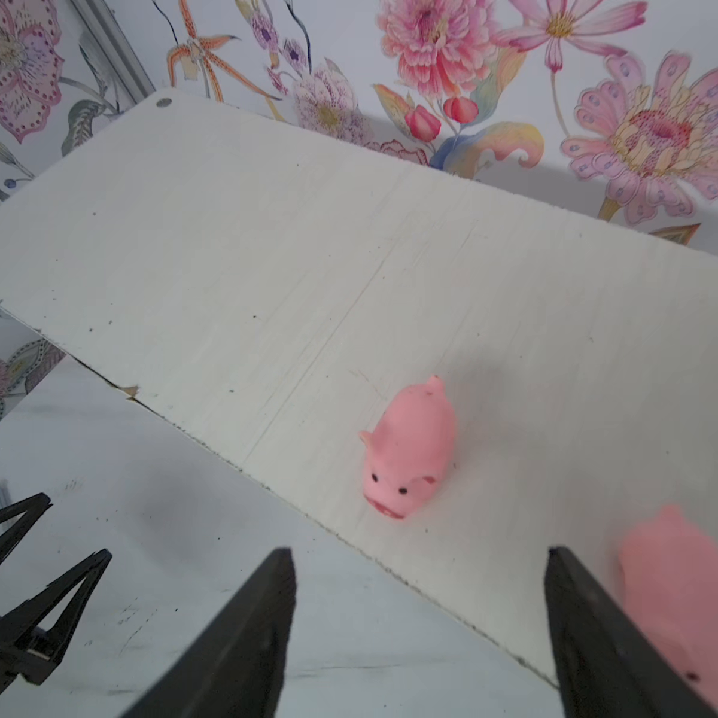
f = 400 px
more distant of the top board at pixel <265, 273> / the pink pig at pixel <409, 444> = top board
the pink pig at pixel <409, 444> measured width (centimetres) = 3
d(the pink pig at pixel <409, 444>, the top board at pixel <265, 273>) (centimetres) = 14
